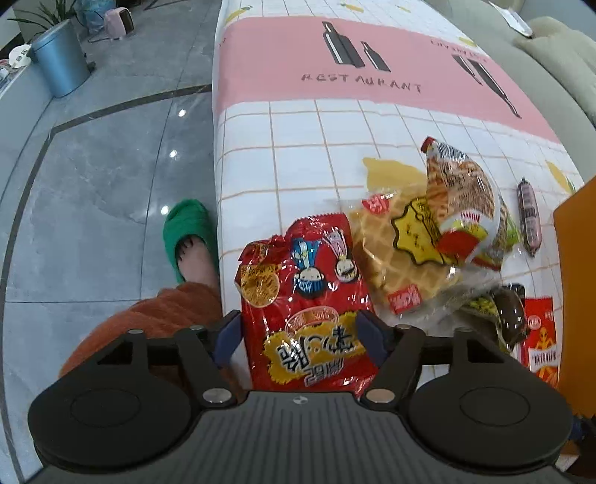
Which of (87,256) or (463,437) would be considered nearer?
(463,437)

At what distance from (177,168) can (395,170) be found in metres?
0.657

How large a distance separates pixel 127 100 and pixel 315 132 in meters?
1.035

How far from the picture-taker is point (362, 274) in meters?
0.183

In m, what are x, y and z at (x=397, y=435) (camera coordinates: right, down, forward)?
(0.021, 0.039, 0.046)

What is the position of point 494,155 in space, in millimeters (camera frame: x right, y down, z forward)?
(243, -116, 269)

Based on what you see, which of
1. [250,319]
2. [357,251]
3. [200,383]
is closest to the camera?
[200,383]

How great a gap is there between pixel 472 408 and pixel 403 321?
0.140 metres

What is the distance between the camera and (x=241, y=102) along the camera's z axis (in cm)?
26.3

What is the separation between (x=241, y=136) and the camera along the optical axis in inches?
9.55

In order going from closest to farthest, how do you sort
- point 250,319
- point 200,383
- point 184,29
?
point 200,383, point 250,319, point 184,29

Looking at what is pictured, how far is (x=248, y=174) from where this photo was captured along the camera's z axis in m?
0.225

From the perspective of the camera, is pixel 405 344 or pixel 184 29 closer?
pixel 405 344

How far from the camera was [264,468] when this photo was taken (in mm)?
39

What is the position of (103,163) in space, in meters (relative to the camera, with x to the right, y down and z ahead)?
(-0.639, -0.280, 0.711)

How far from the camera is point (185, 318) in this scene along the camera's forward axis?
0.197 meters

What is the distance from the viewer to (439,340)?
89 millimetres

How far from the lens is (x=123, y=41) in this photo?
1.093 meters

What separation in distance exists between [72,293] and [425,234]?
0.793 m

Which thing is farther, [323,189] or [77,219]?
[77,219]

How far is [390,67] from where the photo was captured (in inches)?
12.57

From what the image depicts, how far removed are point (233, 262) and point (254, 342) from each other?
0.225 ft

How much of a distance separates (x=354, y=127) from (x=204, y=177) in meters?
0.545
